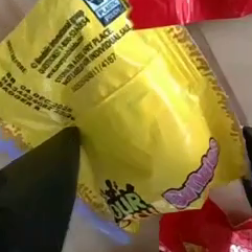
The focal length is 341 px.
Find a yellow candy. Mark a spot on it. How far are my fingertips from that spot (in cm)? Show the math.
Where the fingertips would meet: pixel (164, 140), depth ≈ 10.9 cm
Yellow candy: pixel (126, 105), depth ≈ 8.5 cm
Forward = object depth - fingertip depth = 8.5 - 10.9 = -2.4 cm
Right of the fingertips ≈ -1.2 cm
Down from the fingertips ≈ -1.3 cm
Distance = sqrt(forward^2 + right^2 + down^2) = sqrt((-2.4)^2 + (-1.2)^2 + (-1.3)^2) = 3.0 cm
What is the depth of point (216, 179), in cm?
9.2
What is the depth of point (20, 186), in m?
0.067
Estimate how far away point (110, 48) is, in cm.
8.2
